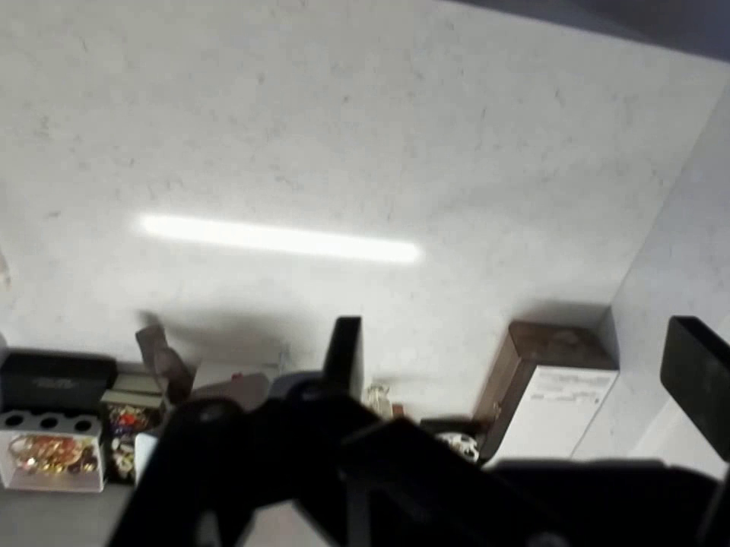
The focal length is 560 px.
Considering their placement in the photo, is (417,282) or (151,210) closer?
(151,210)

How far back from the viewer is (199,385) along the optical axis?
665mm

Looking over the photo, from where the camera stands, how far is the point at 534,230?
622mm

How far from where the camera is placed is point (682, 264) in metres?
0.595

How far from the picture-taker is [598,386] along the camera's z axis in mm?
674

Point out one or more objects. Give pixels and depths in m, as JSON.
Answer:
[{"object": "square-edged brown box", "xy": [560, 346], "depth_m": 0.683}]

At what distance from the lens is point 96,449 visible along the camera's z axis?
694 millimetres

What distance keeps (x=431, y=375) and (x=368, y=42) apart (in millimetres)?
433

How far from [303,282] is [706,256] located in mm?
438

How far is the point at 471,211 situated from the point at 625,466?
1.714 ft

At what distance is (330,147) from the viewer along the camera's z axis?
54.6cm

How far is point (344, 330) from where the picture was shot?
14.7 centimetres

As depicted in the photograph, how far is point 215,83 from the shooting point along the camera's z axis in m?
0.504

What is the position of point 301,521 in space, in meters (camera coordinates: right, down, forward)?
(-0.082, 0.325, 0.737)

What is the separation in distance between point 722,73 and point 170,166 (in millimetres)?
544

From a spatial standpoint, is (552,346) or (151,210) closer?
(151,210)

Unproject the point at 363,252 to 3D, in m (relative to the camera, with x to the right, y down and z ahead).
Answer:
(-0.001, -0.023, 0.623)

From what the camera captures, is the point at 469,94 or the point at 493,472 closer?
the point at 493,472
